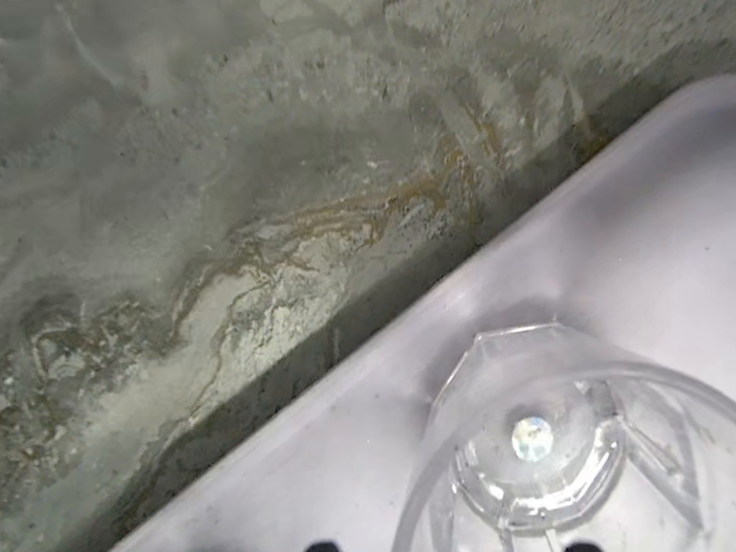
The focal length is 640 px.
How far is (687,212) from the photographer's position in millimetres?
190

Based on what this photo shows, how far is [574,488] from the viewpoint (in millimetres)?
201

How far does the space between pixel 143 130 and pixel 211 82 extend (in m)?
0.026

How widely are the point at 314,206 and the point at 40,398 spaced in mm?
104

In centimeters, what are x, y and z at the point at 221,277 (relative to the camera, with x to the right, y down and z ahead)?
(-4.5, -0.1, 21.4)

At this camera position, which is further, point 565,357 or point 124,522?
point 124,522

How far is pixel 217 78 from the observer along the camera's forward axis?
207 mm

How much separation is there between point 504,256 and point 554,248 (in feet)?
0.054

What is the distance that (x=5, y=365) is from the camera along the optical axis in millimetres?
224

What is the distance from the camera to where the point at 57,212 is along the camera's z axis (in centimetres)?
21.7

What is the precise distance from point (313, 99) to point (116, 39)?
64mm

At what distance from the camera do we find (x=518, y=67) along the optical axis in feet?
0.643

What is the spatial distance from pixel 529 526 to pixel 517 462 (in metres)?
0.020

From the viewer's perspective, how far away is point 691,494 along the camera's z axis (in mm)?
195

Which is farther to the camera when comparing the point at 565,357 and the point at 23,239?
the point at 23,239

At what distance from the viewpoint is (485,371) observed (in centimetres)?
20.0

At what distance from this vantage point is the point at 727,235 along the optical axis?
0.190m

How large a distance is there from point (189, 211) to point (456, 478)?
0.379 ft

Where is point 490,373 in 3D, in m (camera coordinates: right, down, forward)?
(0.039, 0.028, 0.199)

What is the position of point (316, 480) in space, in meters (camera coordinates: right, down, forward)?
(-0.015, 0.060, 0.214)

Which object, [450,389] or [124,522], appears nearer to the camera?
[450,389]
